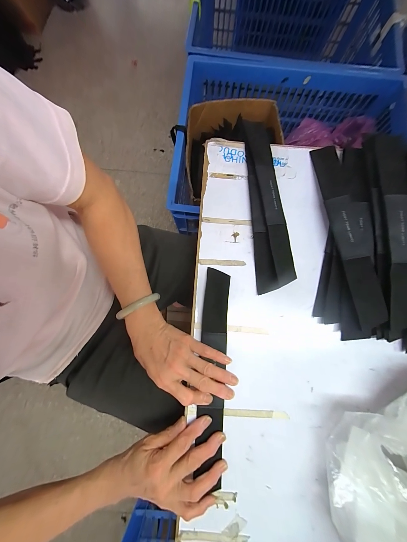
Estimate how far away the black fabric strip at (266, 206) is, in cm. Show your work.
Edge pixels: (256, 122), (276, 288)
True size ≈ 28.7 cm
Size in the image = √((276 − 256)² + (288 − 122)²) = 167 px
Focal length ≈ 200 px
Depth = focal length × true size / size in the image = 200 × 28.7 / 167 = 34.4 cm
